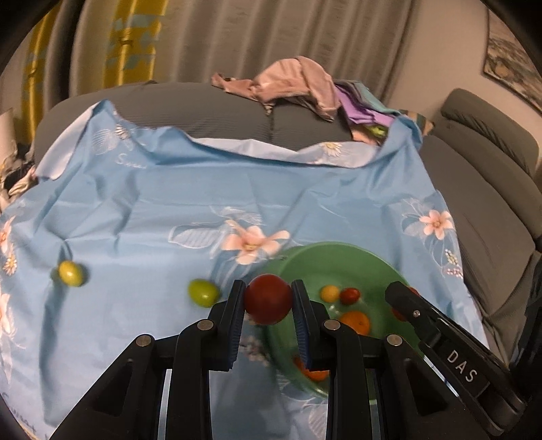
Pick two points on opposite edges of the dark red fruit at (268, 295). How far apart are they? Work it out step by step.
Real size ≈ 2.9 cm
Edges: (268, 273), (268, 325)
Apparent size = 325 - 273 = 52 px
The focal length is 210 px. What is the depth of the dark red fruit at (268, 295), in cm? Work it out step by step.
Depth = focal length * real size / apparent size = 210 * 2.9 / 52 = 11.7 cm
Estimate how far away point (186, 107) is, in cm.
44.1
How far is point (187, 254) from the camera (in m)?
0.284
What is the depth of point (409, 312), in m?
0.113
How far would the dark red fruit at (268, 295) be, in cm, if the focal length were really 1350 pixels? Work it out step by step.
Depth = focal length * real size / apparent size = 1350 * 2.9 / 52 = 75.3 cm
